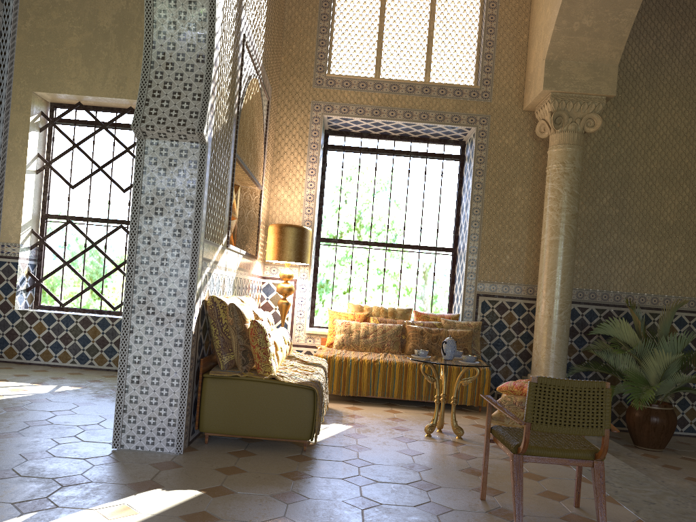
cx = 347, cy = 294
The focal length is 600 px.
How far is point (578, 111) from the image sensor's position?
395 inches

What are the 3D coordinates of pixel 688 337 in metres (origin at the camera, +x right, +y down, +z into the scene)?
(5.28, 0.66, 9.32)

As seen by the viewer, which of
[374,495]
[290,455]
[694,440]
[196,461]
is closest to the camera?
[374,495]

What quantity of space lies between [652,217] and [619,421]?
3.77 metres

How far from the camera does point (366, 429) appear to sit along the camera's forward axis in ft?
25.6

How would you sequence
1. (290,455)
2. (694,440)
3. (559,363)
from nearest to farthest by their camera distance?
(290,455) → (559,363) → (694,440)

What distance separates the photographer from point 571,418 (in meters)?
4.56

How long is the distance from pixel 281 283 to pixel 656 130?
739 centimetres

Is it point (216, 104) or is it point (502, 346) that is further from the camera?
point (502, 346)

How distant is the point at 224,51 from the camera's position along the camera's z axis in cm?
653

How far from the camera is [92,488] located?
15.8ft

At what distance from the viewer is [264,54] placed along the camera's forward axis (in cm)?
916

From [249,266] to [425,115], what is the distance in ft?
14.5

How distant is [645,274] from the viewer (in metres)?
11.0

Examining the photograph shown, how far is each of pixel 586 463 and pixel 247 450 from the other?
335cm

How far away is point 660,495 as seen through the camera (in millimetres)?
5891

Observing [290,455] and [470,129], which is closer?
[290,455]

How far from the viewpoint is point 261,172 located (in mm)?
9696

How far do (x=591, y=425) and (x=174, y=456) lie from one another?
3833 millimetres

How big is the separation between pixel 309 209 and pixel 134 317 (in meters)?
5.50

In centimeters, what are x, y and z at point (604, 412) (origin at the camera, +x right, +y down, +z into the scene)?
(195, 89, 457)

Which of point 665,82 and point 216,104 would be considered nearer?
point 216,104

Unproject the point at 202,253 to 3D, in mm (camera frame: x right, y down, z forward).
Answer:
(-1513, -423, 6244)
